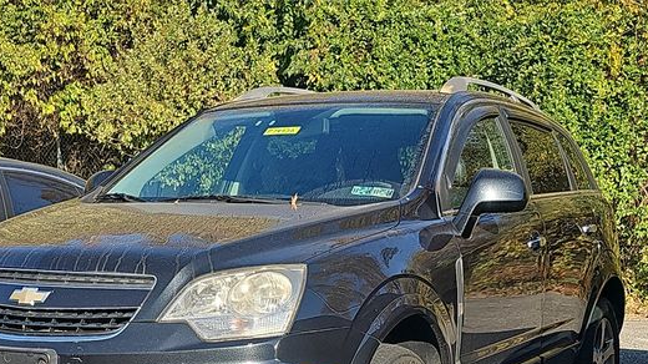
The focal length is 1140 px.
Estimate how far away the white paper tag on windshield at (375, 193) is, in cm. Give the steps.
Edges: (350, 191), (394, 192)
Real size ~ 18.4 cm
Size in pixels = sqrt((394 - 350)**2 + (192 - 191)**2) = 44 px
Depth = focal length * real size / size in pixels = 1140 * 18.4 / 44 = 476.7 cm
